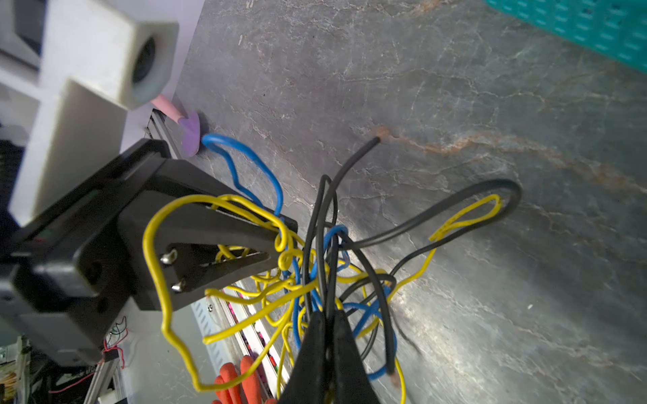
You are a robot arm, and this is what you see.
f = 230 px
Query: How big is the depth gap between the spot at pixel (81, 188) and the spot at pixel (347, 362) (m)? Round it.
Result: 0.04
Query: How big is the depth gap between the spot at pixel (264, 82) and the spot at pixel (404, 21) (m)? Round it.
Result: 0.10
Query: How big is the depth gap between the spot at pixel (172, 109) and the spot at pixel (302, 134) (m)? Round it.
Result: 0.17
